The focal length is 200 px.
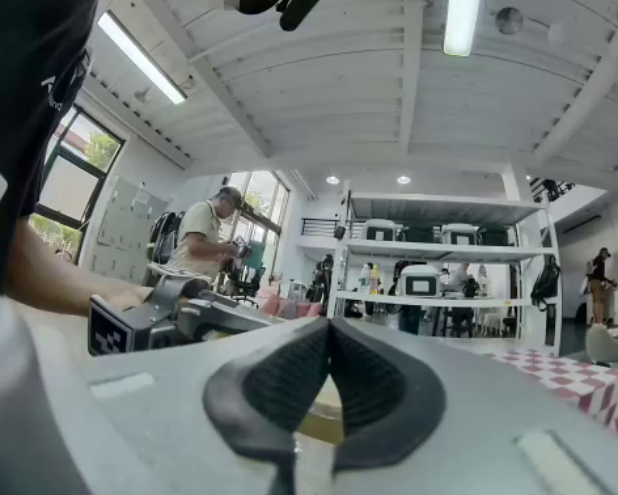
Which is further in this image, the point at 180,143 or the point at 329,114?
the point at 180,143

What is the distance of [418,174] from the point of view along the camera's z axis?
4801 millimetres

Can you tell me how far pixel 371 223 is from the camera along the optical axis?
183.4 centimetres

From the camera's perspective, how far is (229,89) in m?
1.94

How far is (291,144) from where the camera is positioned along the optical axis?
2875 mm

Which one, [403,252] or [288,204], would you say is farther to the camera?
[288,204]

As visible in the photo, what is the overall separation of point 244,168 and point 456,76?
331.0cm

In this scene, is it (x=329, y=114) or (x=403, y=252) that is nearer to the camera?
(x=403, y=252)

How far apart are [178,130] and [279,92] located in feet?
7.17

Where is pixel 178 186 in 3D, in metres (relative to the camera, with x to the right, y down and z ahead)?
(-2.834, -1.221, 3.780)

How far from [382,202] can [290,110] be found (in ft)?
5.55

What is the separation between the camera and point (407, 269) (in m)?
1.53

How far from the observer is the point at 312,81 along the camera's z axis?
170.6cm

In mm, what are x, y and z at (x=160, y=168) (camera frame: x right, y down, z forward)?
(-3013, -1468, 3309)

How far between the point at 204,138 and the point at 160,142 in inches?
40.42

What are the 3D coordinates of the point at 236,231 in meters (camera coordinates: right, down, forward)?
(-2.244, -0.470, 5.979)

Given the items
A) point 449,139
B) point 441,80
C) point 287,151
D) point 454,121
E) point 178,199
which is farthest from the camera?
point 178,199

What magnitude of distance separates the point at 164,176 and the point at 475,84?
5185mm

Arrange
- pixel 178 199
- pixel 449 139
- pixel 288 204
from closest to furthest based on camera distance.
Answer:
1. pixel 449 139
2. pixel 178 199
3. pixel 288 204

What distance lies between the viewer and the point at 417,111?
177.3 centimetres

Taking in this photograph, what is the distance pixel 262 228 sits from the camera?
695.8cm

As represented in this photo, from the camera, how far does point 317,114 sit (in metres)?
2.17

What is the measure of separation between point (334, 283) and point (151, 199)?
338.1 cm
